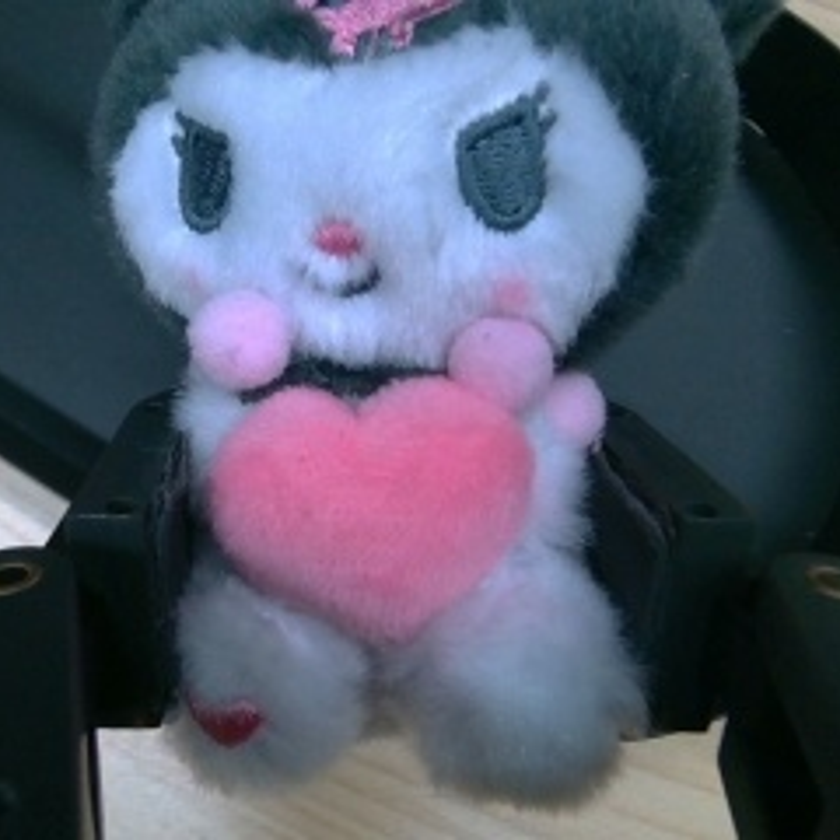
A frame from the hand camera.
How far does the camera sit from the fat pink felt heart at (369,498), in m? 0.06m
